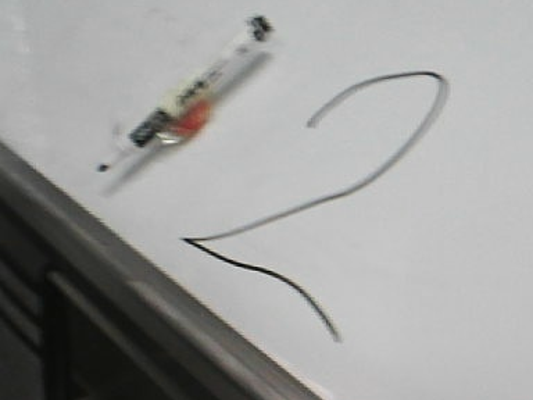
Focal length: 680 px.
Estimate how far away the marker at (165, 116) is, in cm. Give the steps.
True span ≈ 14.6 cm
Edge pixels: (107, 170), (270, 23)
Span in the image = √((270 - 107)² + (170 - 23)²) = 219 px
Distance = focal length · true span / span in the image = 680 · 14.6 / 219 = 45.3 cm
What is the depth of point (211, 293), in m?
0.376
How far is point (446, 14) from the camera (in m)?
0.365
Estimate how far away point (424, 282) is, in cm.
31.3
